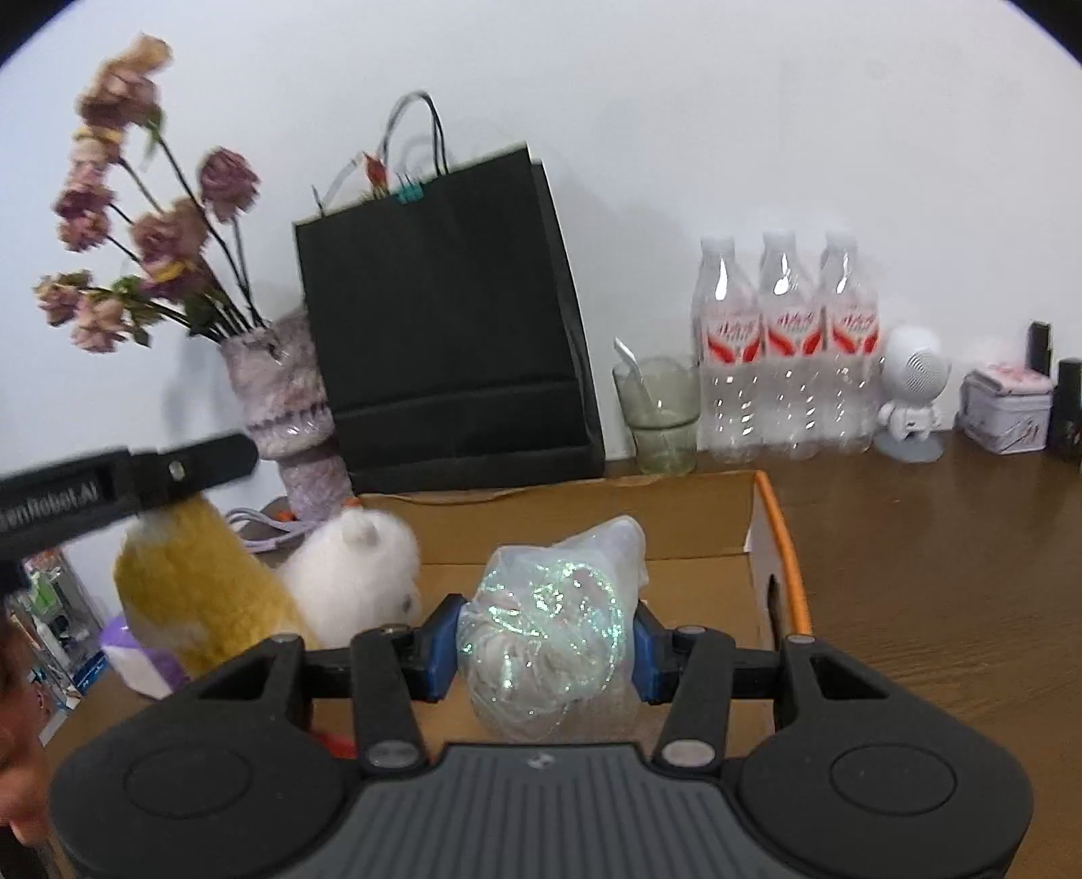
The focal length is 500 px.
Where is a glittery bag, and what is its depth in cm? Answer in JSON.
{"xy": [552, 626], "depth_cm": 11.0}
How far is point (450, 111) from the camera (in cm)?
40.4
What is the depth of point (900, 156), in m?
0.327
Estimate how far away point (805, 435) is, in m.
0.459
